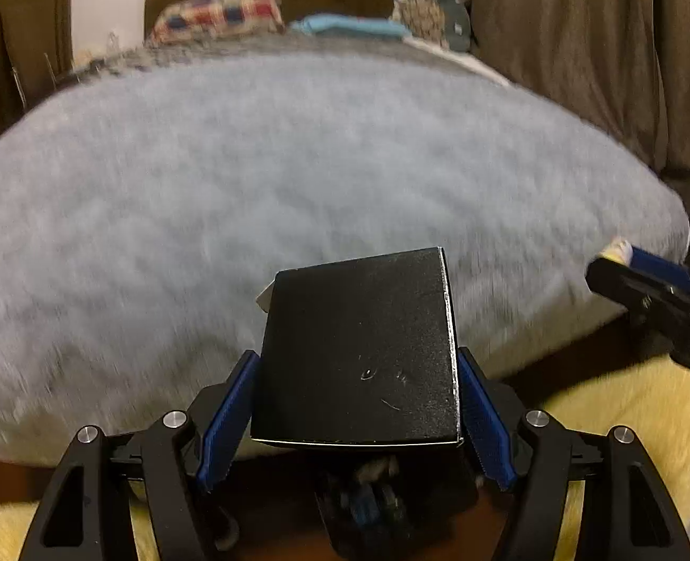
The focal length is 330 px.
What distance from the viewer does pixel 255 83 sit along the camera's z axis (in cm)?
43.3

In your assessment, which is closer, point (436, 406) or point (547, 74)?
point (436, 406)

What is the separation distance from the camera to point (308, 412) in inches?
3.77

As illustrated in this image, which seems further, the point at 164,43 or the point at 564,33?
the point at 164,43

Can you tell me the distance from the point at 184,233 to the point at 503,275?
22.3cm

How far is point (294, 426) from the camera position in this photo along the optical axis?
9.4cm

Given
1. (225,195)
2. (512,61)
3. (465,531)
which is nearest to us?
(225,195)

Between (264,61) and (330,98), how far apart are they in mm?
348

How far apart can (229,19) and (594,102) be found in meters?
1.543

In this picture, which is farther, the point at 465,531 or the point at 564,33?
the point at 564,33

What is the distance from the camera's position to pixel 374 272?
124mm

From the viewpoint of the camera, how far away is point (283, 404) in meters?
0.099

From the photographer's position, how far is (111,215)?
18.0 cm

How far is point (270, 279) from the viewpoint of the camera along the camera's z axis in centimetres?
17.8

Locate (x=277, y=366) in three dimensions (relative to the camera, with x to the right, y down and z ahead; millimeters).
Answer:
(-24, 30, 109)

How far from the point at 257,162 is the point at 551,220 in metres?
0.257

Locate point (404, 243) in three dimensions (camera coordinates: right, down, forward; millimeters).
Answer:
(38, -23, 202)

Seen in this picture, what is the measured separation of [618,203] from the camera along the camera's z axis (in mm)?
311

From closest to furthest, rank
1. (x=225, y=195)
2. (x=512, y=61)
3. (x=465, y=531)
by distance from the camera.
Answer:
1. (x=225, y=195)
2. (x=465, y=531)
3. (x=512, y=61)

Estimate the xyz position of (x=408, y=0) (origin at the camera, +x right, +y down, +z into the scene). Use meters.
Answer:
(0.358, -1.652, 1.368)

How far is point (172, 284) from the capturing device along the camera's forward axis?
6.42 inches

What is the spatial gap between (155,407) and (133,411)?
0.015 meters
